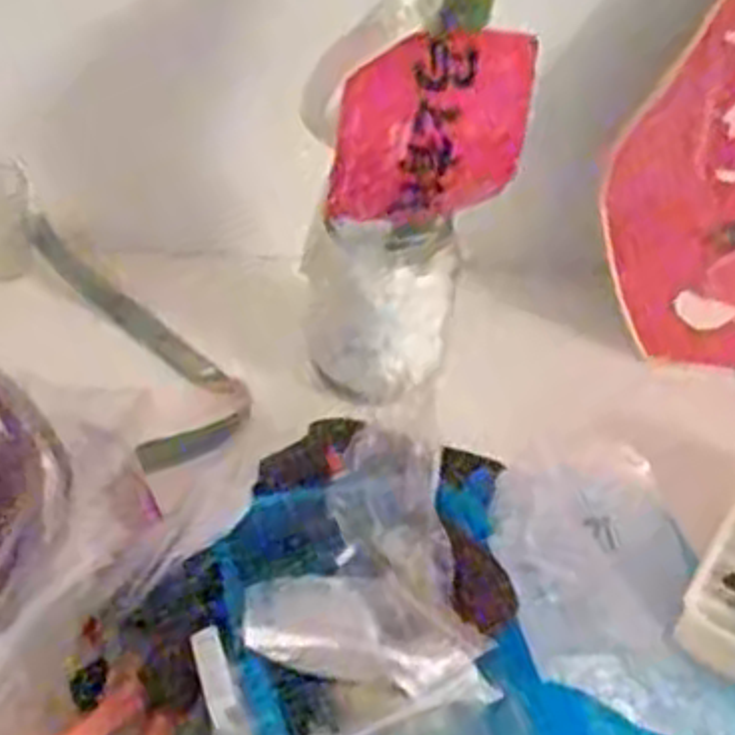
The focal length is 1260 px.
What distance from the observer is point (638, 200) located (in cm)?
71.9

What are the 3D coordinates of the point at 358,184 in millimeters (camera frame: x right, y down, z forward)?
(-5, -90, 638)

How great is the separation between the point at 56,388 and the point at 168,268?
0.182m

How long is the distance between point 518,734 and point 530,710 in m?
0.010

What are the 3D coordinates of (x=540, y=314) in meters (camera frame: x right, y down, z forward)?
(0.105, -0.032, 0.776)

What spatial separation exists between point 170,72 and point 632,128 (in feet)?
0.889

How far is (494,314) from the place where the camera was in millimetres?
784

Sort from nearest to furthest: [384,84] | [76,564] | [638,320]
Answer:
[76,564], [384,84], [638,320]

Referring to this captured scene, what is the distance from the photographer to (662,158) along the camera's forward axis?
70.9cm

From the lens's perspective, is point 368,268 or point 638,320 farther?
point 638,320

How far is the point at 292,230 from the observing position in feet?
2.772

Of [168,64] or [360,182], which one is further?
[168,64]

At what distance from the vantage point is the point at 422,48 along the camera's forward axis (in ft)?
1.948

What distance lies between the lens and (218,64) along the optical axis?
767 mm

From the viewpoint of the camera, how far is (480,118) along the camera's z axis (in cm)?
61.3

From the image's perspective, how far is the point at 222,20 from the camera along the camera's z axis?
749mm

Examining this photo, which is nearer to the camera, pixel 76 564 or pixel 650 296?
pixel 76 564

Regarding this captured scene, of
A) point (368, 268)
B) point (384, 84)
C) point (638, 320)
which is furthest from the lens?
point (638, 320)

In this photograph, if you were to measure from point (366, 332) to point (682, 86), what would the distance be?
0.214 m

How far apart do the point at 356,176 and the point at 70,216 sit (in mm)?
263

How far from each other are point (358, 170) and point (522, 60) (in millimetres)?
93

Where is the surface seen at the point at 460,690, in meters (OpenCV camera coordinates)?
(0.034, 0.117, 0.449)

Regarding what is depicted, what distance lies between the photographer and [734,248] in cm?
72.5
